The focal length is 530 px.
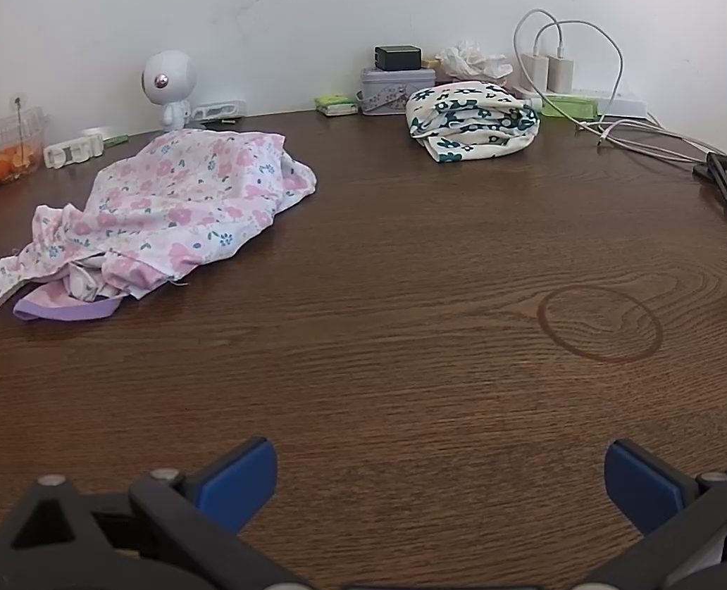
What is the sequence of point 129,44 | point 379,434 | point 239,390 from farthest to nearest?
1. point 129,44
2. point 239,390
3. point 379,434

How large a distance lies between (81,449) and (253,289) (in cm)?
15.6

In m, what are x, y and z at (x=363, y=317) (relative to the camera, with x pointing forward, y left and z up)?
(0.308, 0.000, -0.013)

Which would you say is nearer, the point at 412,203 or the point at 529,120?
the point at 412,203

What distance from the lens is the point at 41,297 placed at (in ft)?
1.093

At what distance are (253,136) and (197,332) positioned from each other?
0.723 feet

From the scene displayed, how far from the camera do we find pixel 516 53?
0.744 meters

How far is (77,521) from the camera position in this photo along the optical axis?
0.243 feet

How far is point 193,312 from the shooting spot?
32.8cm

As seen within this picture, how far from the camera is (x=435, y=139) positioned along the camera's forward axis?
22.27 inches

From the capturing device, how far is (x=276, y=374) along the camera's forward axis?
0.271 m

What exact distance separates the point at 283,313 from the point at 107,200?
0.280 m

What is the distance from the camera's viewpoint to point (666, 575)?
55 mm

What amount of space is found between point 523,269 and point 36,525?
0.324m

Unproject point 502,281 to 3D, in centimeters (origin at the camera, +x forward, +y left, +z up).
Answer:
(33.2, -9.0, 0.9)

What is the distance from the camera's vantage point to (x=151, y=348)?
0.298 metres

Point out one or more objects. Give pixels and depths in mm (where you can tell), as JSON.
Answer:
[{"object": "tin", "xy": [399, 90]}, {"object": "crumpled pink floral garment", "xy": [163, 217], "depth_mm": 361}, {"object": "round wooden table", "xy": [444, 361], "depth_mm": 269}]

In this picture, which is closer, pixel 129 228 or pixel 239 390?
pixel 239 390
